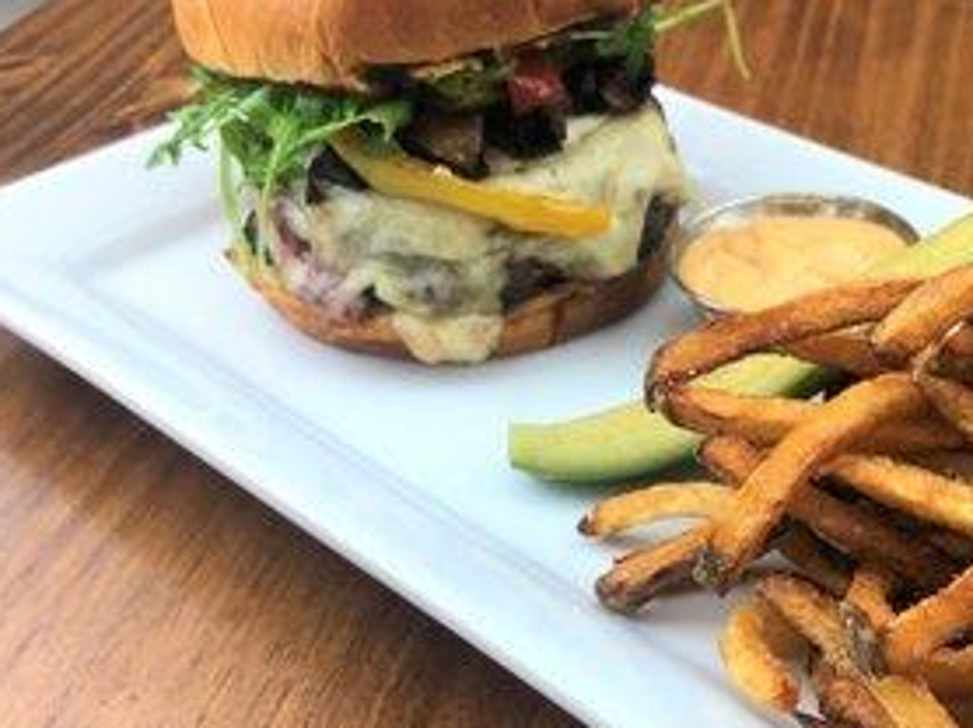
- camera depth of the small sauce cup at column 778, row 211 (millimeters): 602
